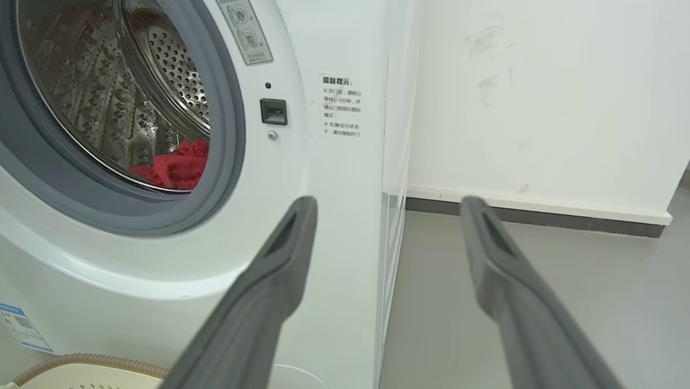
depth at the surface at (33, 218)	19.2 in
depth at the surface at (148, 19)	28.8 in
depth at the surface at (652, 105)	28.9 in
depth at the surface at (541, 238)	35.5 in
depth at the surface at (645, 121)	29.6 in
